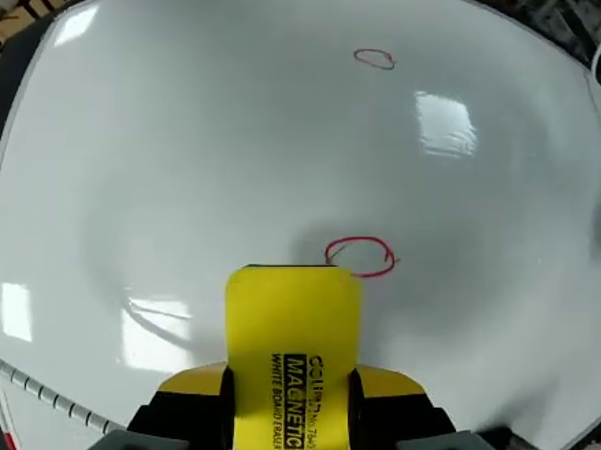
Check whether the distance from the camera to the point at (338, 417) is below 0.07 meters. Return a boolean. False
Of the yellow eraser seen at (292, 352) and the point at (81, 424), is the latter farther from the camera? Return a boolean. True
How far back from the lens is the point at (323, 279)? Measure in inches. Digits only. 3.7
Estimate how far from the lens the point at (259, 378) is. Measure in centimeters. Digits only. 8.7
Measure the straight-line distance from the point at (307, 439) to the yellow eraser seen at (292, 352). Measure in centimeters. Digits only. 3.7
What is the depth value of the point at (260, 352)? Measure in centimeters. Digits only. 8.8
